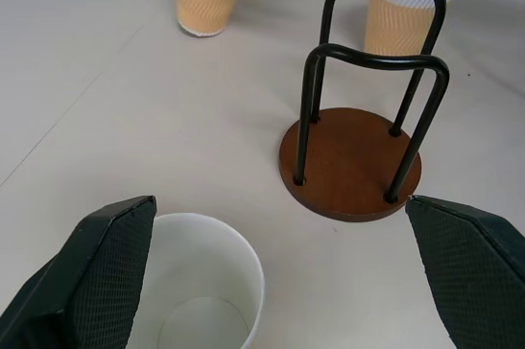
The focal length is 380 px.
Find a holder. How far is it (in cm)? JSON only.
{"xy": [339, 177], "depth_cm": 27.6}
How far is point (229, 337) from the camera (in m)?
0.224
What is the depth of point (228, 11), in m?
0.386
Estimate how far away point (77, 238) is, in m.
0.073
